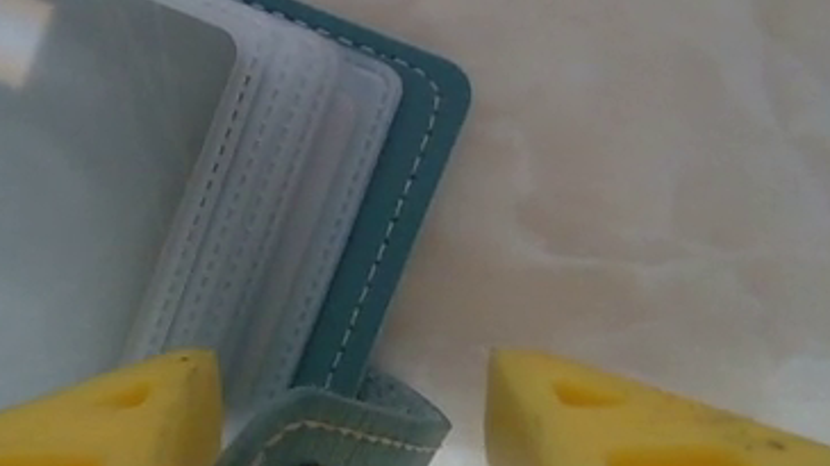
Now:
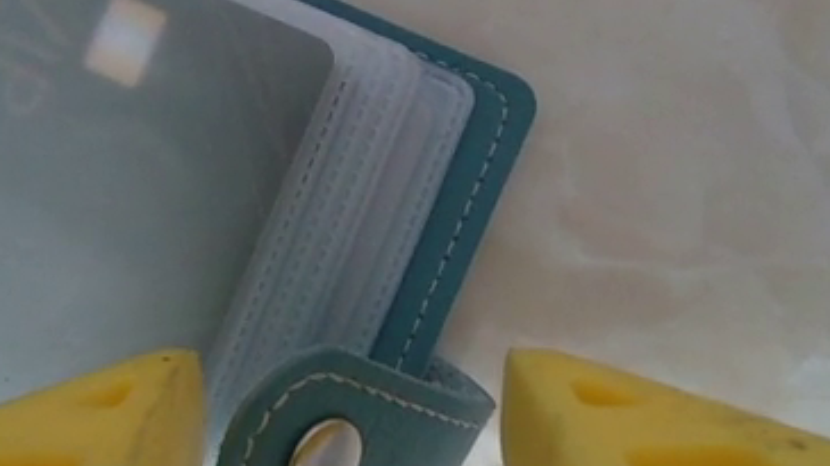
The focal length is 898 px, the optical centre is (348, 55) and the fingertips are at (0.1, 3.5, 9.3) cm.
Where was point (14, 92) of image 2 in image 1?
out of view
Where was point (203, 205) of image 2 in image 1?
[110, 219]
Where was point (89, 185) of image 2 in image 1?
out of view
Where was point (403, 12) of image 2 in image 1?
out of view
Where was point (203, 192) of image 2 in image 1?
[109, 204]
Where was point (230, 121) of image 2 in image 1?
[135, 125]
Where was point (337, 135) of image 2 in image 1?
[244, 135]
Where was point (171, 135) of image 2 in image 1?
[64, 141]
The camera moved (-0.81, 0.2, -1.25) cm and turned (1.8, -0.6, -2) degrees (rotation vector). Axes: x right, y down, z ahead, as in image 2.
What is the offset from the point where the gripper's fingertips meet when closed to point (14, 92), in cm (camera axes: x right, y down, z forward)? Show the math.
Match in image 1: out of view, so can't triangulate
Estimated depth ≈ 11.6 cm
Right of the camera = (x − centre x) × depth / focal length = (14 − 348) × 11.6 / 898 = -4.3 cm
Down from the camera = (y − centre y) × depth / focal length = (92 − 55) × 11.6 / 898 = 0.5 cm
From the fingertips = (right, down, depth) − fingertips = (-4.3, 0.5, 11.6) − (0.1, 3.5, 9.3) = (-4.4, -3.0, 2.3) cm
Between the fingers? no
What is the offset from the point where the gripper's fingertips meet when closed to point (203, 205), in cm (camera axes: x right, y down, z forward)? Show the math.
Match in image 1: (110, 219)
Lens distortion: small
Corrected for the turn = (110, 219) rotated by (-1.8, 0.6, 2) degrees = (113, 240)
Parallax in x = 113 − 203 = -90 px
Pixels from centre = 113 − 348 = -235 px
Depth = (focal length × move right − pixels from centre × move ahead) / parallax = (898 × (-0.81) − (-235) × (-1.25)) / (-90) = (-727.38 − 293.75) / (-90) = -1021.13 / (-90) = 11.3 cm
Right of the camera = (x − centre x) × depth / focal length = (203 − 348) × 11.3 / 898 = -1.8 cm
Down from the camera = (y − centre y) × depth / focal length = (205 − 55) × 11.3 / 898 = 1.9 cm
From the fingertips = (right, down, depth) − fingertips = (-1.8, 1.9, 11.3) − (0.1, 3.5, 9.3) = (-1.9, -1.6, 2.0) cm
Between the fingers? no
